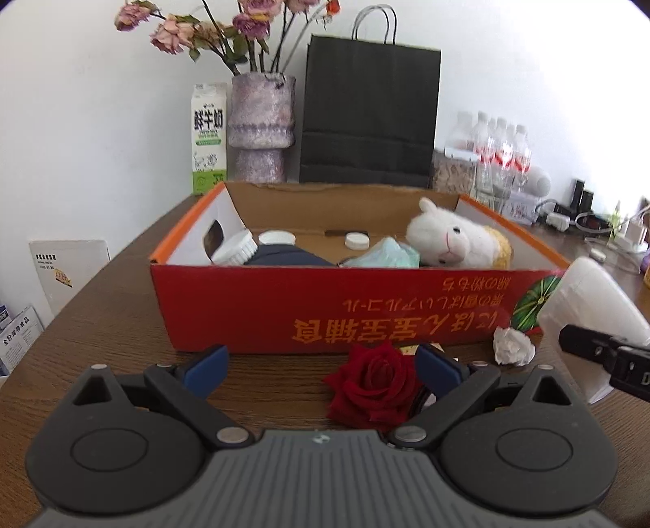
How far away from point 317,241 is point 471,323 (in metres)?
0.23

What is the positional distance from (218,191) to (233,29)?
37.0 cm

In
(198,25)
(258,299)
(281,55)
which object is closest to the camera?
(258,299)

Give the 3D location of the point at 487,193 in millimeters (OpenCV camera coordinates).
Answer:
(345, -165, 554)

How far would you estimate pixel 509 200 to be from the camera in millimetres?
558

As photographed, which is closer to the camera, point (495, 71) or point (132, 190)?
point (495, 71)

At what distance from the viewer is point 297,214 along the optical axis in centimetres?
38.9

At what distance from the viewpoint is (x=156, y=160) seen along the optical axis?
63.2cm

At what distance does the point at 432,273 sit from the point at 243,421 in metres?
0.14

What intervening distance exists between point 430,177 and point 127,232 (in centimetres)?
78.0

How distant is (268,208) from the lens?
0.38 meters

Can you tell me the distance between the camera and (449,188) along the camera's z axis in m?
0.58

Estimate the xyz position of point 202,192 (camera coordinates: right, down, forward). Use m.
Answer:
(-0.248, -0.163, 0.579)

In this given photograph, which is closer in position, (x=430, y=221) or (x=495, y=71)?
(x=430, y=221)

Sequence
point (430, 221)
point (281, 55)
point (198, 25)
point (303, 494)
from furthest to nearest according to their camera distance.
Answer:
1. point (281, 55)
2. point (198, 25)
3. point (430, 221)
4. point (303, 494)

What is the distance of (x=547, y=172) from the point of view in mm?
653

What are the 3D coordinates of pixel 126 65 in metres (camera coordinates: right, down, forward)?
(-0.489, -0.515, 0.504)

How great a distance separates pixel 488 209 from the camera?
332 millimetres

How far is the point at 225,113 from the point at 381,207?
373 mm

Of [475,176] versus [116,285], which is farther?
[475,176]

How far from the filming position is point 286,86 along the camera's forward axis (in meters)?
0.49

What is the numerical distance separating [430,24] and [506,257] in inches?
24.04

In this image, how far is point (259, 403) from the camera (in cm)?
16.8
